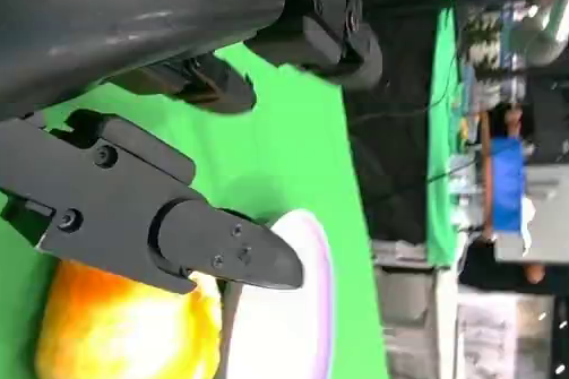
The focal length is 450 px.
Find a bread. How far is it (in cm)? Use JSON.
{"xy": [123, 344], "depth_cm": 16.0}
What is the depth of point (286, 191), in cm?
40.1
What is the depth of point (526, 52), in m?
1.570
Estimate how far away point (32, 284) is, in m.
0.171
